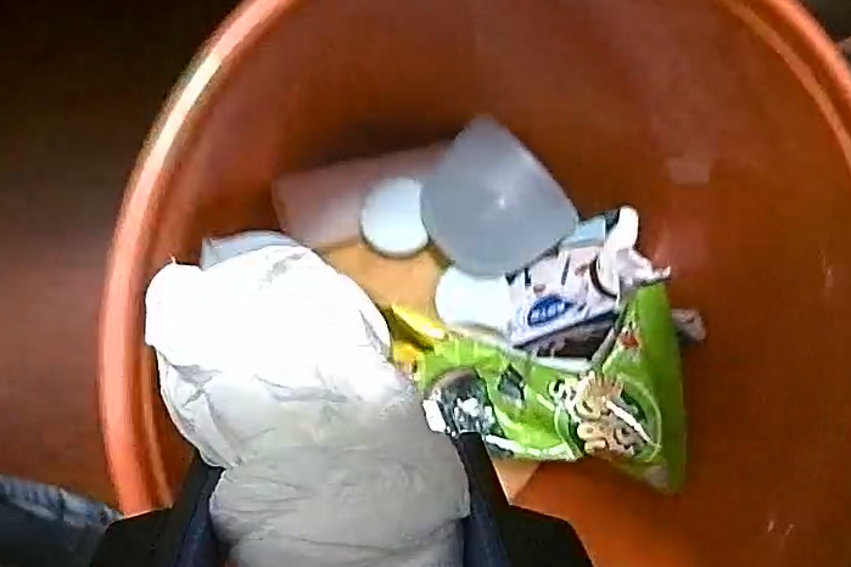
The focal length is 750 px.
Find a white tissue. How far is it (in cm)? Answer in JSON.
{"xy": [341, 501], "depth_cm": 9.0}
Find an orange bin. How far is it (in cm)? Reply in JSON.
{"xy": [659, 73], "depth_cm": 23.3}
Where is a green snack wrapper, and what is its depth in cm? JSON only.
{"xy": [619, 409], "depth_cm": 25.7}
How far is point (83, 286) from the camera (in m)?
0.410
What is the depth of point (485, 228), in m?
0.298
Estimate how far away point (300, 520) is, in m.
0.089
